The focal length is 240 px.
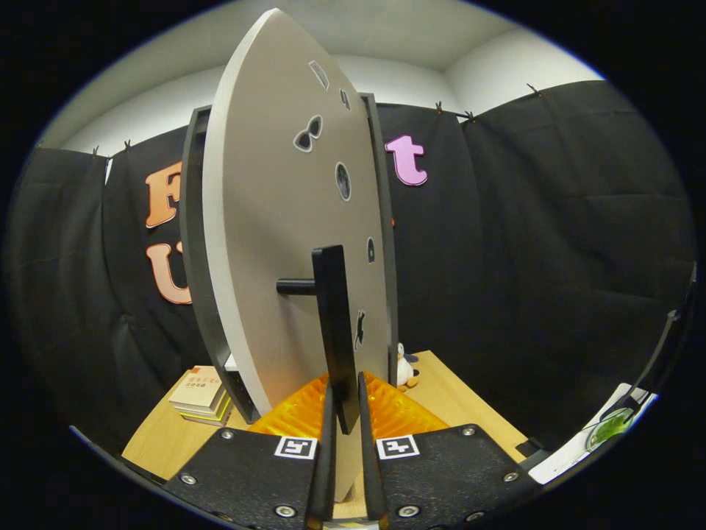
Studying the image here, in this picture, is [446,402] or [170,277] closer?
[446,402]

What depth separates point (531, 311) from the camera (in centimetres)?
77.8

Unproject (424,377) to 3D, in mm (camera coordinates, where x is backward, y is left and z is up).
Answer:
(-745, -259, -454)

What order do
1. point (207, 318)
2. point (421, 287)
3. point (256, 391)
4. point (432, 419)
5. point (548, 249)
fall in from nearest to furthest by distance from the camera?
point (432, 419), point (256, 391), point (207, 318), point (548, 249), point (421, 287)

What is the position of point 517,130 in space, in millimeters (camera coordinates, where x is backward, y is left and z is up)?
(-685, -706, 669)

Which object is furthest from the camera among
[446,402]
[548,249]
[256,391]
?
[548,249]

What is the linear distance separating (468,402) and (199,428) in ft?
2.662

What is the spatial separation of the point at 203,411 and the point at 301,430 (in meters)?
0.657

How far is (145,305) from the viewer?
721 mm

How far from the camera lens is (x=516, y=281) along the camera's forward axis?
0.859 metres

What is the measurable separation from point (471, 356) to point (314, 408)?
3.943 ft

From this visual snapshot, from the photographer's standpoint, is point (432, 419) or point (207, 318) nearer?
point (432, 419)

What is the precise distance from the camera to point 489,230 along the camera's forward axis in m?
0.976

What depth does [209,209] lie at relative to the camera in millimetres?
100

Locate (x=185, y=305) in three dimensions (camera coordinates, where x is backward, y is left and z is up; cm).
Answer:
(-76.3, 64.9, -17.2)

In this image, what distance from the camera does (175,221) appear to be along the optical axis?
723mm

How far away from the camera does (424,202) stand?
95.5cm

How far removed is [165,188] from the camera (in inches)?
27.09

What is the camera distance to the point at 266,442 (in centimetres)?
6.0

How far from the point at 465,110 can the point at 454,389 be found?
1.506 meters

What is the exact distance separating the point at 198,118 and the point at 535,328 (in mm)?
1279

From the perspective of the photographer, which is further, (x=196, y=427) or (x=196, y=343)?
(x=196, y=343)

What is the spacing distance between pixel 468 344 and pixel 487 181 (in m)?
0.897
